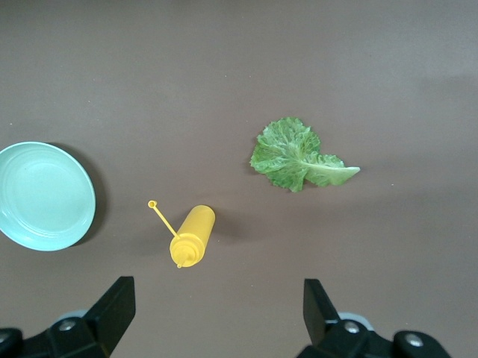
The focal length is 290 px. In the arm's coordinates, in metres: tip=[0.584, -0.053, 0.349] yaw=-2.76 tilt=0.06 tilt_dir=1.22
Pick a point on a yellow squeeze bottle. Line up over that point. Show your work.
Yellow squeeze bottle: at (188, 245)
Where the gripper would land: (241, 181)
Offset right in the picture ≈ -0.065 m
Offset up in the picture ≈ -0.060 m
Picture right, in the arm's axes = (cos(yaw), sin(yaw)) = (cos(-2.76), sin(-2.76)) = (-0.928, -0.372)
Picture up, in the arm's axes = (-sin(yaw), cos(yaw)) = (0.372, -0.928)
Move = offset right * picture right + offset up * picture up = -0.065 * (-0.928, -0.372) + (-0.060) * (0.372, -0.928) = (0.038, 0.080) m
New position = tip + move = (0.584, -0.053) + (0.038, 0.080) = (0.622, 0.027) m
Length of the move = sqrt(0.038^2 + 0.080^2) = 0.089 m
Already lined up (within 0.02 m)? 0.089 >= 0.02, so no
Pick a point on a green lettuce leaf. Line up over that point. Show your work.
Green lettuce leaf: at (286, 154)
Where the gripper would land: (241, 181)
Offset right in the picture ≈ 0.076 m
Offset up in the picture ≈ 0.048 m
Picture right, in the arm's axes = (cos(yaw), sin(yaw)) = (cos(-2.76), sin(-2.76)) = (-0.928, -0.372)
Picture up, in the arm's axes = (-sin(yaw), cos(yaw)) = (0.372, -0.928)
Move = offset right * picture right + offset up * picture up = 0.076 * (-0.928, -0.372) + 0.048 * (0.372, -0.928) = (-0.053, -0.073) m
New position = tip + move = (0.584, -0.053) + (-0.053, -0.073) = (0.531, -0.126) m
Length of the move = sqrt((-0.053)^2 + (-0.073)^2) = 0.090 m
Already lined up (within 0.02 m)? 0.090 >= 0.02, so no
